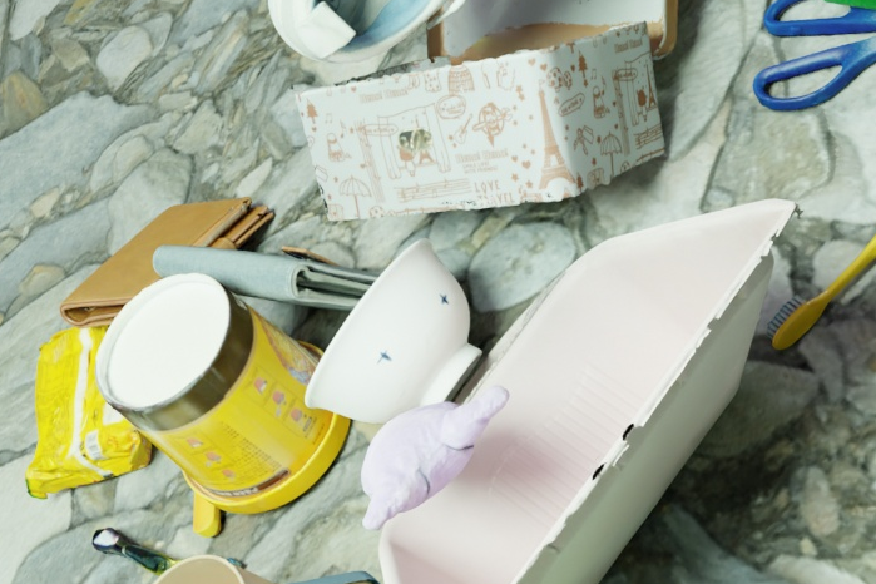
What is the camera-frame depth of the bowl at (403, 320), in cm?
65.8
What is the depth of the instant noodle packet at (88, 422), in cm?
82.4
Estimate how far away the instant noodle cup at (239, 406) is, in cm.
69.3
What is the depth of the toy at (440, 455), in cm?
53.2
